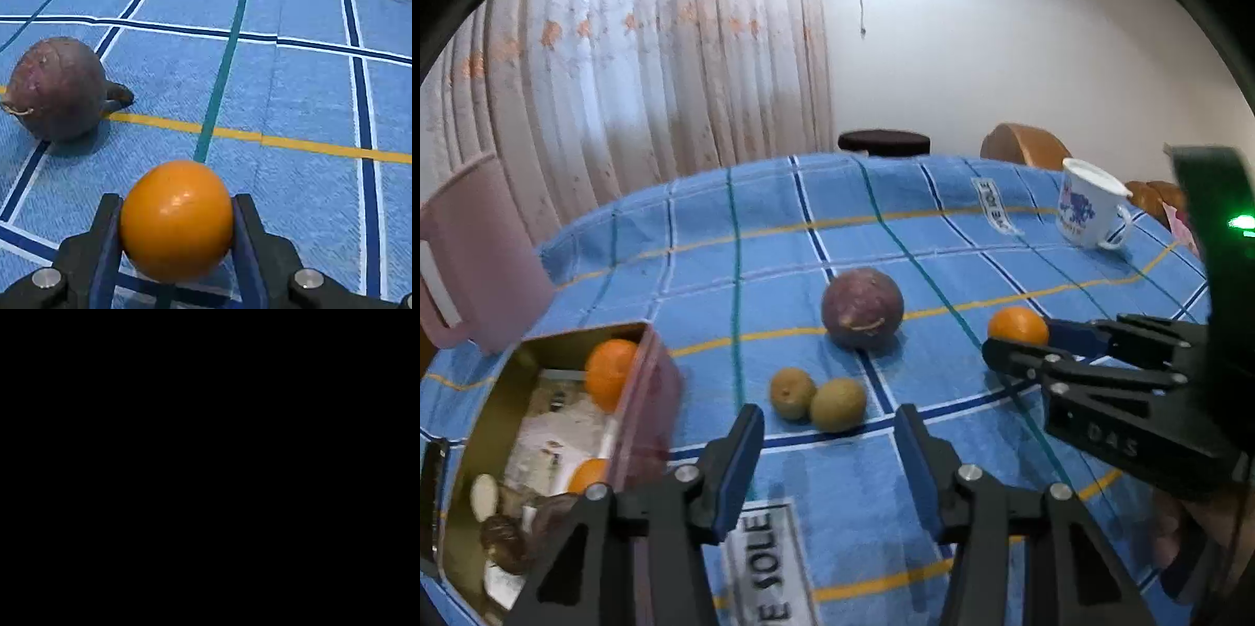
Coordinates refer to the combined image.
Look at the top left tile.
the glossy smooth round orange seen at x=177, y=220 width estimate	3 cm.
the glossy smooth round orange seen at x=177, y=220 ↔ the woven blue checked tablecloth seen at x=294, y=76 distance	13 cm.
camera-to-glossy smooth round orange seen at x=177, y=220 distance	10 cm.
